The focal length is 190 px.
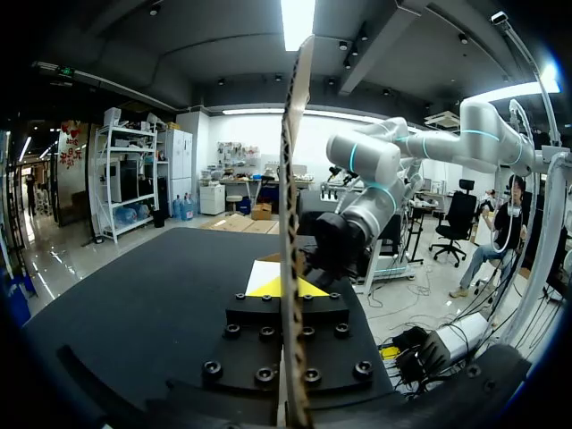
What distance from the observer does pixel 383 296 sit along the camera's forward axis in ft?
4.623

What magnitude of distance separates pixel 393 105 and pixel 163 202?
20.107 feet

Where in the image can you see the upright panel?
(287, 179)

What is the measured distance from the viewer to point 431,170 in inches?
197.01

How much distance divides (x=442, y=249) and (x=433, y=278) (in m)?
0.763

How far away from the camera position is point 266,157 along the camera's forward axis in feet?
16.074

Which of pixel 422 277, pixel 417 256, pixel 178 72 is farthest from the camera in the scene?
pixel 178 72

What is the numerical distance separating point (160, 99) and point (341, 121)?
15.551 feet

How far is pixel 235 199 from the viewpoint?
13.030 feet

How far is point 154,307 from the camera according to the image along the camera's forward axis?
0.265m

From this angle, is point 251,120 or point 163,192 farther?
point 251,120

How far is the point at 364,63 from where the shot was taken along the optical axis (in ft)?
7.448

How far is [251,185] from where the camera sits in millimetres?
4551

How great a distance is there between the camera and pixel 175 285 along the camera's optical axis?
0.354 m

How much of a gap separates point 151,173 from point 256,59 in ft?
10.338

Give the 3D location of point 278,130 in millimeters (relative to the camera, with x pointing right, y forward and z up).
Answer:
(-252, 4779, 2148)

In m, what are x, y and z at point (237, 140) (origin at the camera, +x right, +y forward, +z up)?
(-1.386, 4.827, 1.895)

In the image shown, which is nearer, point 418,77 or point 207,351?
point 207,351
